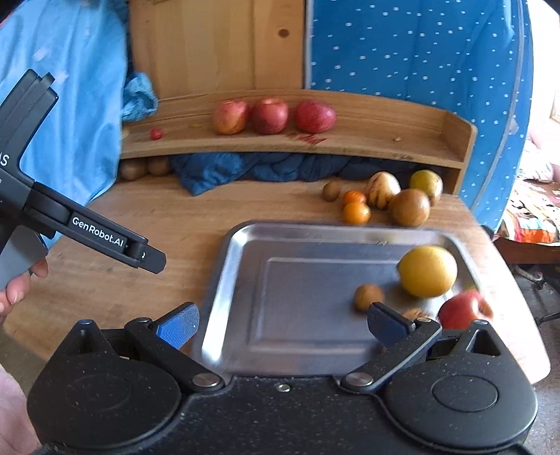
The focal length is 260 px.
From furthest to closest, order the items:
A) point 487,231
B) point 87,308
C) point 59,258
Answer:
1. point 487,231
2. point 59,258
3. point 87,308

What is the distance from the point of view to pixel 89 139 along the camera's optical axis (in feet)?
1.128

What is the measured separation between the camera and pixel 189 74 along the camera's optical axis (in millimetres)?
415

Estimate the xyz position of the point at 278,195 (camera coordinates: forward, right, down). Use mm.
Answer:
(396, -7, -69)

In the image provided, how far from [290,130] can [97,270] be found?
375mm

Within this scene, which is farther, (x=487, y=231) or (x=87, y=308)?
(x=487, y=231)

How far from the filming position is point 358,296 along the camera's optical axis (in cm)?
23.7

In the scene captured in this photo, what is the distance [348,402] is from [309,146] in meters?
0.383

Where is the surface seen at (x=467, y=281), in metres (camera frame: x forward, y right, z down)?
(0.251, 0.217, 0.048)

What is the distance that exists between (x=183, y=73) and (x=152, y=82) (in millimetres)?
74

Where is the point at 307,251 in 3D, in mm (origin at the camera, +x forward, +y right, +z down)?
(304, 28, 12)

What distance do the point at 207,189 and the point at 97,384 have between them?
1.293 feet

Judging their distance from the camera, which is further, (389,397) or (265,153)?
(265,153)

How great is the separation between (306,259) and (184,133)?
343 millimetres

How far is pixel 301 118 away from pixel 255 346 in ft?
1.159

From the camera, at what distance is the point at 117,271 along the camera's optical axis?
0.276 m

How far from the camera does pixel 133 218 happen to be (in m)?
0.355

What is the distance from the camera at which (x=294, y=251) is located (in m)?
0.304

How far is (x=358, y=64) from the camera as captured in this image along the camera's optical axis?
0.375 meters

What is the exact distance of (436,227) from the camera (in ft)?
1.113

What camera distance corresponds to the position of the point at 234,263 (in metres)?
0.284

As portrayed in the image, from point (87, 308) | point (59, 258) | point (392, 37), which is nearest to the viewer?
point (87, 308)

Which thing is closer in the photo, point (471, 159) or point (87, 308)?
point (87, 308)
